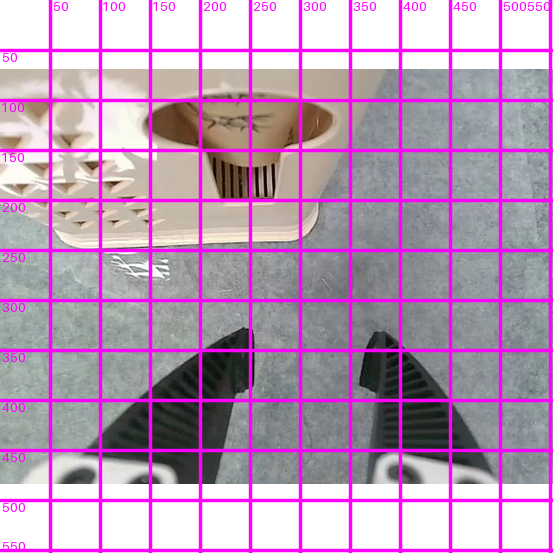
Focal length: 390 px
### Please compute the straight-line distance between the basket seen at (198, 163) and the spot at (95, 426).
153 millimetres.

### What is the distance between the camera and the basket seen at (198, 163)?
126 millimetres.

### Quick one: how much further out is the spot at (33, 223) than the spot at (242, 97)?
125 millimetres.

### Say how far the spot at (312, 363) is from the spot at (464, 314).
90 millimetres.

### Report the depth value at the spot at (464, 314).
222 millimetres.

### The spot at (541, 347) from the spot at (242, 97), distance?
216 millimetres.

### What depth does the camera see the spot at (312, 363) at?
214 millimetres.

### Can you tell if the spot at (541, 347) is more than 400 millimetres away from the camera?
No.

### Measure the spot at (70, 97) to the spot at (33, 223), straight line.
160 millimetres.

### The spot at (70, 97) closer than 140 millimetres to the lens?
Yes.

